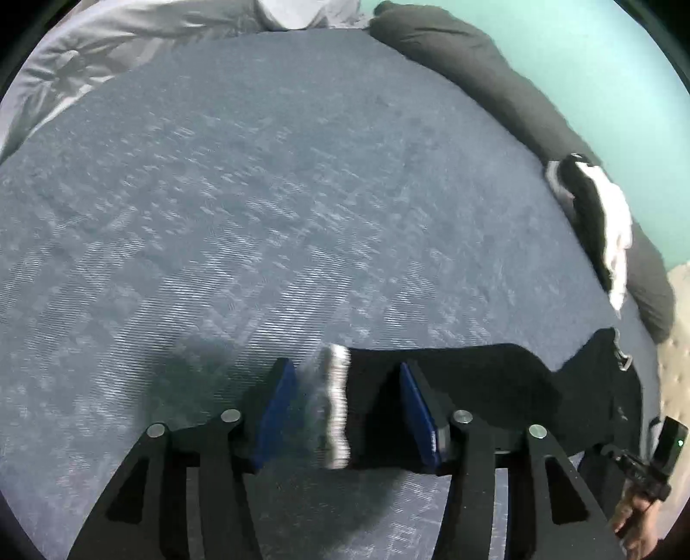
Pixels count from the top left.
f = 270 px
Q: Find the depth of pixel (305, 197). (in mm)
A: 171 millimeters or so.
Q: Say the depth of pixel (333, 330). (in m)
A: Looks like 0.141 meters.
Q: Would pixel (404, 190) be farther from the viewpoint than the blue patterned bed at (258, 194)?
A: yes
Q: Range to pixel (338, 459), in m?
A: About 0.111 meters from the camera.
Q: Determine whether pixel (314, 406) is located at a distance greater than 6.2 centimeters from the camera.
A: yes
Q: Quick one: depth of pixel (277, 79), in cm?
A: About 23.5 centimeters from the camera.
